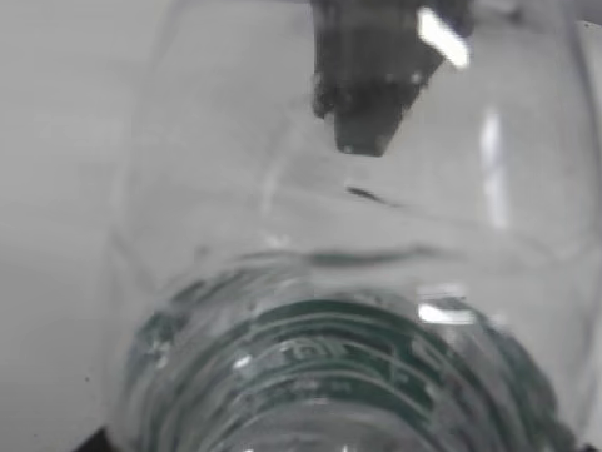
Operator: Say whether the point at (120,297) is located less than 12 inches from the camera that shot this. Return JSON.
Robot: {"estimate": true}
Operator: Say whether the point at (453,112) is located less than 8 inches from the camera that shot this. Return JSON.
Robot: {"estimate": false}
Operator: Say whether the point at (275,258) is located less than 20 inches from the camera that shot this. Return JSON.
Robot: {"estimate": true}
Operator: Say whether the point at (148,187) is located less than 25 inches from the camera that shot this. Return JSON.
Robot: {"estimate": true}
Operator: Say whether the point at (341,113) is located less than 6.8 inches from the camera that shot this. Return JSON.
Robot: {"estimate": false}
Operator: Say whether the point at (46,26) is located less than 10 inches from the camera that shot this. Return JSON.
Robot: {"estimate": false}
